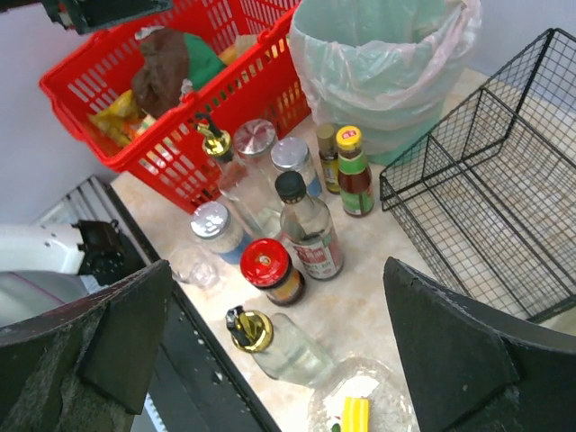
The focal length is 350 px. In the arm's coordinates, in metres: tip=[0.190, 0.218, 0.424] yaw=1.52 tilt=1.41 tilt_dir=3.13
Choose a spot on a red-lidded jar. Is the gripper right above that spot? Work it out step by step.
Red-lidded jar: at (266, 267)
Where the gripper would land: (349, 377)
Error right in the image ≈ -0.086 m
Error up in the image ≈ 0.120 m
Image right, in the arm's axes = (cos(yaw), sin(yaw)) = (cos(1.52), sin(1.52)) = (0.051, 0.999)
Image up, in the arm's axes = (-sin(yaw), cos(yaw)) = (-0.999, 0.051)
Move = error right · image right + error up · image up = -0.086 · (0.051, 0.999) + 0.120 · (-0.999, 0.051) = (-0.124, -0.080) m
Goal = tip + move = (0.190, 0.218) + (-0.124, -0.080) = (0.066, 0.138) m
Length of the move = √((-0.124)² + (-0.080)²) = 0.148 m
Lined up (within 0.02 m)? 0.148 ≥ 0.02, so no
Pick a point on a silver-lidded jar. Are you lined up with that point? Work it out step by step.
Silver-lidded jar: at (214, 225)
Where the gripper would land: (349, 377)
Error right in the image ≈ -0.161 m
Error up in the image ≈ 0.184 m
Image right, in the arm's axes = (cos(yaw), sin(yaw)) = (cos(1.52), sin(1.52)) = (0.051, 0.999)
Image up, in the arm's axes = (-sin(yaw), cos(yaw)) = (-0.999, 0.051)
Move = error right · image right + error up · image up = -0.161 · (0.051, 0.999) + 0.184 · (-0.999, 0.051) = (-0.192, -0.151) m
Goal = tip + move = (0.190, 0.218) + (-0.192, -0.151) = (-0.002, 0.067) m
Length of the move = √((-0.192)² + (-0.151)²) = 0.244 m
Lined up (within 0.02 m)? 0.244 ≥ 0.02, so no
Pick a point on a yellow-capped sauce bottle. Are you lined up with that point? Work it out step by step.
Yellow-capped sauce bottle: at (355, 175)
Where the gripper would land: (349, 377)
Error right in the image ≈ 0.039 m
Error up in the image ≈ 0.251 m
Image right, in the arm's axes = (cos(yaw), sin(yaw)) = (cos(1.52), sin(1.52)) = (0.051, 0.999)
Image up, in the arm's axes = (-sin(yaw), cos(yaw)) = (-0.999, 0.051)
Move = error right · image right + error up · image up = 0.039 · (0.051, 0.999) + 0.251 · (-0.999, 0.051) = (-0.249, 0.052) m
Goal = tip + move = (0.190, 0.218) + (-0.249, 0.052) = (-0.059, 0.270) m
Length of the move = √((-0.249)² + 0.052²) = 0.254 m
Lined up (within 0.02 m)? 0.254 ≥ 0.02, so no
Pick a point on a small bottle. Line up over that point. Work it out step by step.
Small bottle: at (307, 224)
Where the gripper would land: (349, 377)
Error right in the image ≈ -0.025 m
Error up in the image ≈ 0.152 m
Image right, in the arm's axes = (cos(yaw), sin(yaw)) = (cos(1.52), sin(1.52)) = (0.051, 0.999)
Image up, in the arm's axes = (-sin(yaw), cos(yaw)) = (-0.999, 0.051)
Move = error right · image right + error up · image up = -0.025 · (0.051, 0.999) + 0.152 · (-0.999, 0.051) = (-0.153, -0.017) m
Goal = tip + move = (0.190, 0.218) + (-0.153, -0.017) = (0.037, 0.201) m
Length of the move = √((-0.153)² + (-0.017)²) = 0.154 m
Lined up before the move (within 0.02 m)? 0.154 ≥ 0.02, so no
